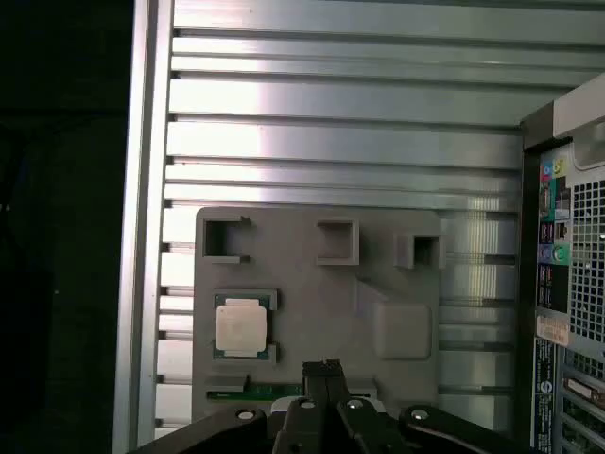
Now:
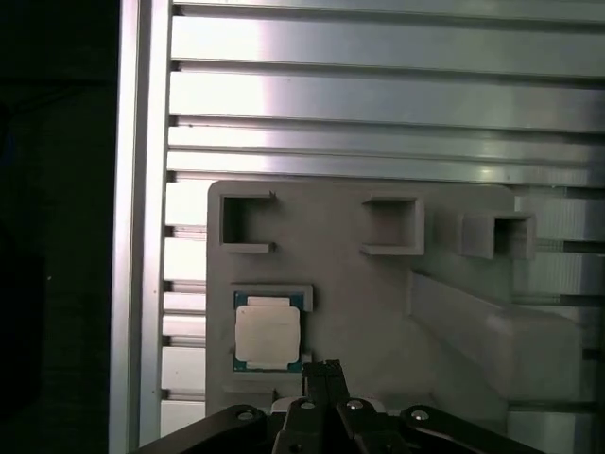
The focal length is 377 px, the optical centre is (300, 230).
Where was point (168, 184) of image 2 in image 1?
[165, 210]
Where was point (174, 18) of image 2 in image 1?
[172, 81]
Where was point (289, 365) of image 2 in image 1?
[258, 353]
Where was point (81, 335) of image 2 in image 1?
[85, 346]
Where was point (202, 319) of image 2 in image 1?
[190, 317]
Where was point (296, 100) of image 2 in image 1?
[267, 144]
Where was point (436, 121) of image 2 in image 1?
[378, 160]
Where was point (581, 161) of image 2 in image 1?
[496, 191]
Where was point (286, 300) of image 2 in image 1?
[256, 301]
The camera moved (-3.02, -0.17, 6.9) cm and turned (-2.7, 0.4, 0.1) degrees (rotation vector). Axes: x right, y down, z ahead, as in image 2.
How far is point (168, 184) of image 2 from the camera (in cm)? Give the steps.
Same point in image 1: (165, 210)
Lens distortion: small
With the camera's turn undone = (165, 210) rotated by (2.7, -0.4, -0.1) degrees = (161, 192)
Disparity in y = 192 − 184 = 8 px, too small to triangulate
Depth ≈ 27.2 cm
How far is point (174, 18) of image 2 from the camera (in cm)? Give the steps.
Same point in image 1: (172, 81)
Lens distortion: small
With the camera's turn undone = (172, 81) rotated by (2.7, -0.4, -0.1) degrees = (166, 60)
Disparity in y = 60 − 18 = 42 px
Pixels from centre = 60 − 230 = -170 px
Depth = (focal length × move down − pixels from centre × move ahead) ÷ disparity = (377 × (-0.17) − (-170) × 6.9) ÷ 42 = (-64.09 − (-1173)) ÷ 42 = 1108.91 ÷ 42 = 26.4 cm
